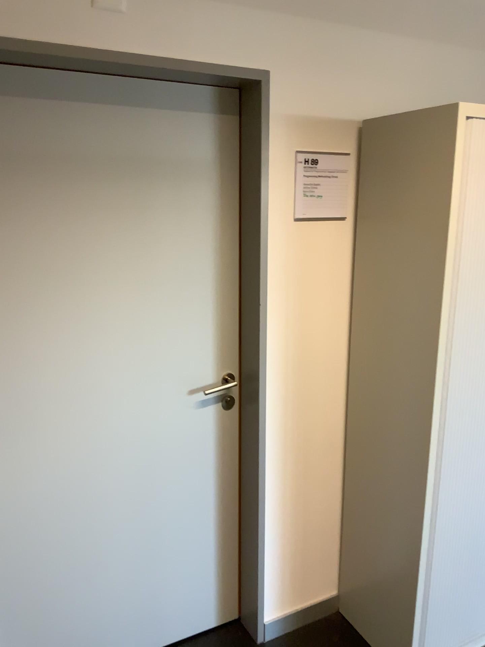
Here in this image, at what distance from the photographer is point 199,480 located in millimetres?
1957

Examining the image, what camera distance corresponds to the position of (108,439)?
1757 millimetres

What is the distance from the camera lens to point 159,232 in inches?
67.0

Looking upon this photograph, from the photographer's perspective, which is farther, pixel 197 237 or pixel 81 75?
pixel 197 237

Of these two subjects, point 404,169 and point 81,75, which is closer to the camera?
point 81,75

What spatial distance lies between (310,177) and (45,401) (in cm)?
110

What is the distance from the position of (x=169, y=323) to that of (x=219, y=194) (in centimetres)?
46

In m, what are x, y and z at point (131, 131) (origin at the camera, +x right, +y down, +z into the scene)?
(-0.33, -0.55, 1.60)

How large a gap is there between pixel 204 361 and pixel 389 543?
901 mm

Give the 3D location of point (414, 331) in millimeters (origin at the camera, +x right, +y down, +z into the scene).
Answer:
(537, 46, 1670)

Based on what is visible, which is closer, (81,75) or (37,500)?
(81,75)

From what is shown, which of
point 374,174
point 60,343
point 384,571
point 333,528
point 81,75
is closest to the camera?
point 81,75

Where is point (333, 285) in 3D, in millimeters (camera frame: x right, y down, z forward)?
(324, -109, 1895)

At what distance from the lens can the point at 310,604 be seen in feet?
7.02

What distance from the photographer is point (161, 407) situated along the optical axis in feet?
5.98

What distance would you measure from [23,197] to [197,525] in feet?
4.23

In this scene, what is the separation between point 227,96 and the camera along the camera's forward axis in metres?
1.70

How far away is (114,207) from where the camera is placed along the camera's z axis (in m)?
1.62

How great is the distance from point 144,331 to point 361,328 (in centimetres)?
75

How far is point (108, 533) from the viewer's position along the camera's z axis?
1.82 meters

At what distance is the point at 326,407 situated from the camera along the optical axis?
198 centimetres

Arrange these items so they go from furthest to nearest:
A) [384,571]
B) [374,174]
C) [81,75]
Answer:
[384,571] → [374,174] → [81,75]

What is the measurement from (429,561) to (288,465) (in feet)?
1.82
